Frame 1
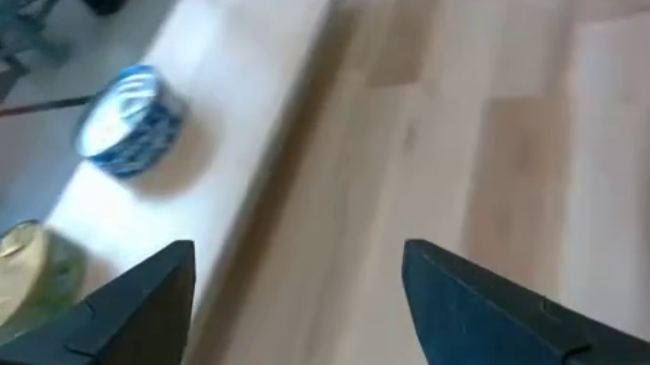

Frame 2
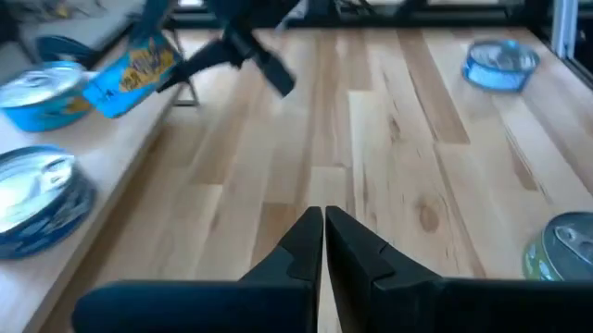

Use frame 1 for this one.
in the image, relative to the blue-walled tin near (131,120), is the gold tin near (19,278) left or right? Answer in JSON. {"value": "left"}
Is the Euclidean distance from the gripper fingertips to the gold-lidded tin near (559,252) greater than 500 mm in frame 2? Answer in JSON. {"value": false}
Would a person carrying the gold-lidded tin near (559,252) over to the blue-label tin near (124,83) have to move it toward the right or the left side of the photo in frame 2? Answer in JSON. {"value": "left"}
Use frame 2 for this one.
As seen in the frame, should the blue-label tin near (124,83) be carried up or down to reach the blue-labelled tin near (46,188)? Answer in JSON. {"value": "down"}
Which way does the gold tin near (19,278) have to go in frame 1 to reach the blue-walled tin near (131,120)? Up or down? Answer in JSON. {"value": "up"}
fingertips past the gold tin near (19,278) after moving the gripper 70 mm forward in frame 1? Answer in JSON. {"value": false}
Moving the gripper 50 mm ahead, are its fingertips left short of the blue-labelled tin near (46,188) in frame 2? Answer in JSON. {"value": true}
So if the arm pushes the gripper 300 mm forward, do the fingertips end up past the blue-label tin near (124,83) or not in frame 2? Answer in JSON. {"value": true}
